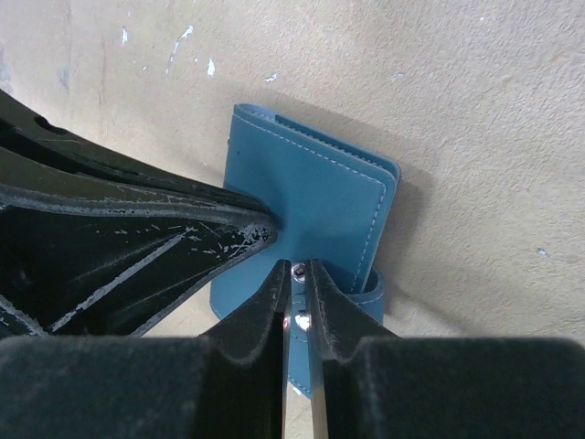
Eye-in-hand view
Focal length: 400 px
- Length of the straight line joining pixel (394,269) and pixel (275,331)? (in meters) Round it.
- 0.08 m
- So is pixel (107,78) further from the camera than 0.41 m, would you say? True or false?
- False
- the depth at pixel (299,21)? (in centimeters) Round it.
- 15 cm
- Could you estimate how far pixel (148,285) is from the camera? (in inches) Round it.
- 6 in
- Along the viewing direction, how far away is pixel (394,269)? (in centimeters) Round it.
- 15 cm
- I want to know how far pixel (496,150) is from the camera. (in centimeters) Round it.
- 12 cm
